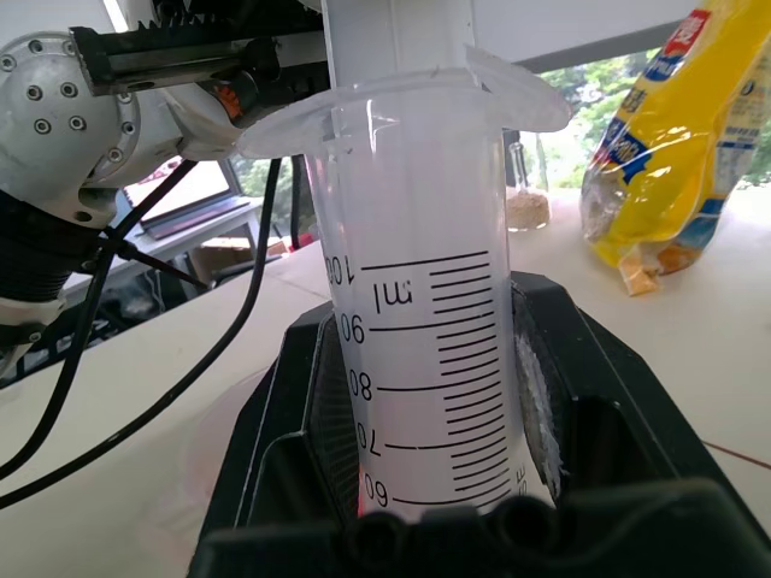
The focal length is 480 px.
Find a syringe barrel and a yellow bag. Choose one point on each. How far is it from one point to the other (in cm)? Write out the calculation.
Syringe barrel: at (429, 363), depth ~ 7.8 cm
Yellow bag: at (655, 146), depth ~ 33.4 cm
Difference across the image ~ 22.1 cm
Depth difference = 33.4 - 7.8 = 25.6 cm
Distance = sqrt(difference across the image**2 + depth difference**2) = sqrt(22.1**2 + 25.6**2) = 33.8 cm
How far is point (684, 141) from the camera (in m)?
0.316
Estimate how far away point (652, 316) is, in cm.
36.4
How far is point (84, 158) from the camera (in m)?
0.186
